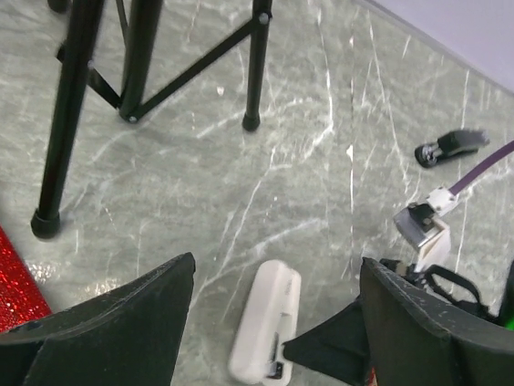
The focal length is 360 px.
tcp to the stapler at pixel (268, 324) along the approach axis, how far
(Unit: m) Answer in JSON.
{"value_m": 0.046}
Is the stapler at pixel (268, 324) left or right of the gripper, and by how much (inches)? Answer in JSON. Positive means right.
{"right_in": -0.5}
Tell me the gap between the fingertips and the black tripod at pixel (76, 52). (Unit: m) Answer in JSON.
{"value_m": 0.139}
